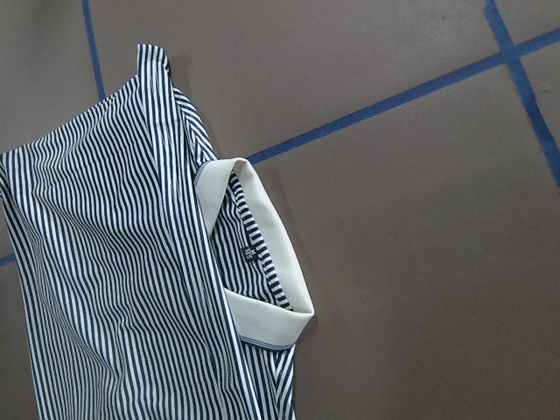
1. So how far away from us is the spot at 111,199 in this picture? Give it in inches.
17.1in
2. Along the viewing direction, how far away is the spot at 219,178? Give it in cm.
37.7cm
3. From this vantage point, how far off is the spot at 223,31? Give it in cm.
41.8cm
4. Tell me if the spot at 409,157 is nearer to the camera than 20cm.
No
